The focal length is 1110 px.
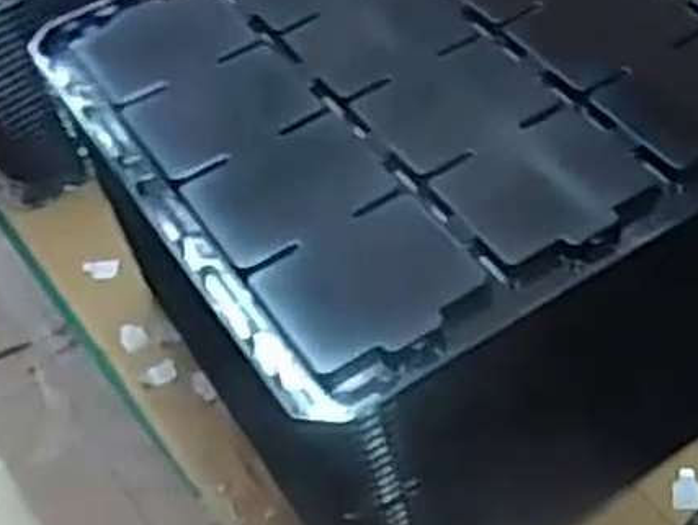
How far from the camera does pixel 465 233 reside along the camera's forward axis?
1.799ft

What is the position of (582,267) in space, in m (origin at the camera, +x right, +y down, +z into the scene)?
(0.114, 0.002, 0.532)

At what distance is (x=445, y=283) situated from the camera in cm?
52.7

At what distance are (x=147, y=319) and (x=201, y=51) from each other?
0.854 feet

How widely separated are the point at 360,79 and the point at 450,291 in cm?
17.1

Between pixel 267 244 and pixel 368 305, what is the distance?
2.75 inches

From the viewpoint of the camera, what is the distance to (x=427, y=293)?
52.7 cm

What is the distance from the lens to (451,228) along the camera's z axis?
551 mm

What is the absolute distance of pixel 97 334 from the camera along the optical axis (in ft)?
2.810

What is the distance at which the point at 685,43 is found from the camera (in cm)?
62.0

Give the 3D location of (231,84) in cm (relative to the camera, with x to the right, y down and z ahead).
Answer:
(-6.6, -10.2, 65.4)

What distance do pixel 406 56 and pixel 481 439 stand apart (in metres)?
0.236

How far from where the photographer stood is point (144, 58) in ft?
2.259

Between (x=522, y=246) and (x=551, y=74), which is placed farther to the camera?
(x=551, y=74)

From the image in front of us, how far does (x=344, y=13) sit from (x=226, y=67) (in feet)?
0.263

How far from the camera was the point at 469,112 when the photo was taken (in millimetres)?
606

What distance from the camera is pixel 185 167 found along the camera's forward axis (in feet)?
2.033

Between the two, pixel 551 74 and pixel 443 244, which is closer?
pixel 443 244

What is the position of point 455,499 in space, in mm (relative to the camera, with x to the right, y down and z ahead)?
(53, 117, 545)

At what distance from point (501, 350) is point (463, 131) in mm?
135
